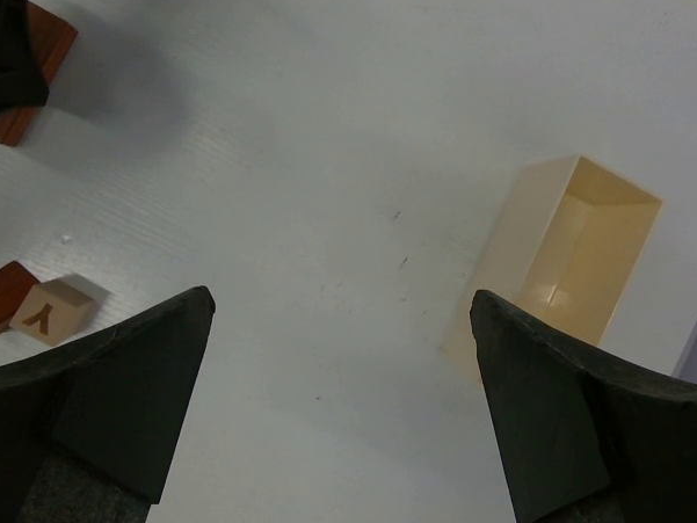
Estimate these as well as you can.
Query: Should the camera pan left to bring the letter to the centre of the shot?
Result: Yes.
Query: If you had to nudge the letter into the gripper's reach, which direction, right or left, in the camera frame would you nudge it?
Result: Right.
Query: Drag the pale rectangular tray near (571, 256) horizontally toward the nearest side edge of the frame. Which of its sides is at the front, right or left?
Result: Right.
